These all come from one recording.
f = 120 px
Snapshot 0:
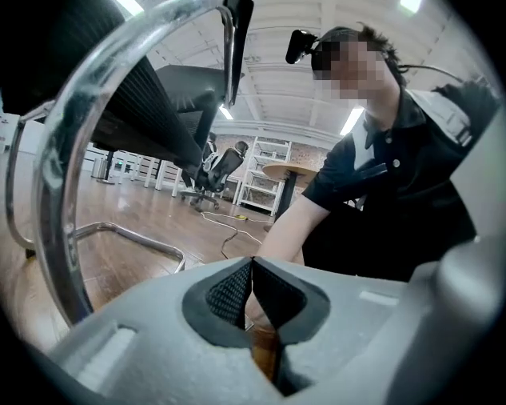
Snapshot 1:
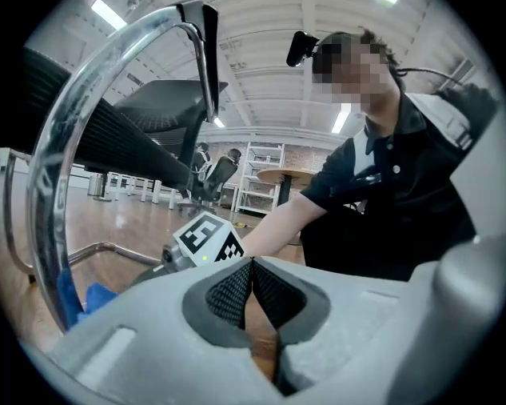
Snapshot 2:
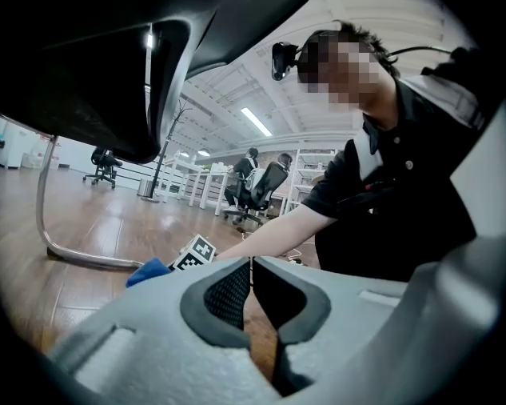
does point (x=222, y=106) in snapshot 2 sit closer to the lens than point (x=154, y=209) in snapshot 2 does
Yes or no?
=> No.
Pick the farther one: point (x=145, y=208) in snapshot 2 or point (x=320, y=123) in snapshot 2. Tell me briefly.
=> Point (x=320, y=123) in snapshot 2.
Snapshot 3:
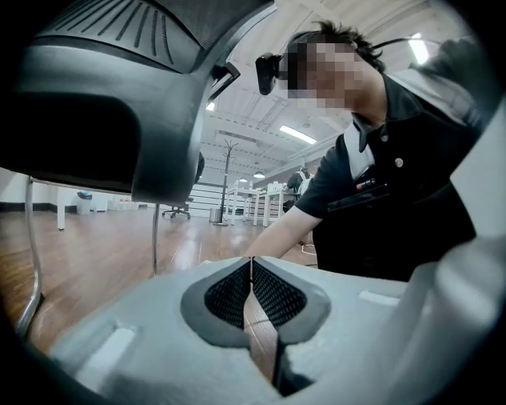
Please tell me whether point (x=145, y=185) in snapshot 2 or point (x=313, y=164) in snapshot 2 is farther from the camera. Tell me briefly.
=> Point (x=313, y=164) in snapshot 2.
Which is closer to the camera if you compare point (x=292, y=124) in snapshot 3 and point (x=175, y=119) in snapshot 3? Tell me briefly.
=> It looks like point (x=175, y=119) in snapshot 3 is nearer.
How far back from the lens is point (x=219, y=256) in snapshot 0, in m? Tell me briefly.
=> Roughly 0.60 m.
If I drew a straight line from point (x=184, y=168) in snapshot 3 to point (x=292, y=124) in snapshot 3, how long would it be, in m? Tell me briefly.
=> roughly 4.03 m
